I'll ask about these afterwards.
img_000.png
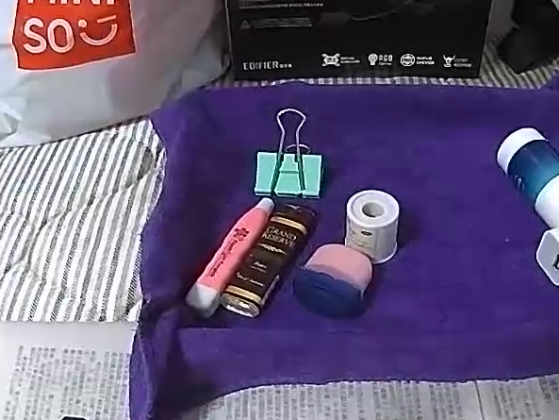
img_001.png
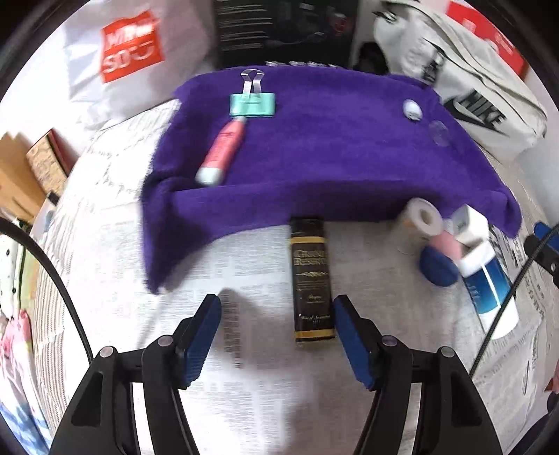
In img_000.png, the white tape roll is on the right.
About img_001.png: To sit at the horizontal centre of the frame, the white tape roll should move left.
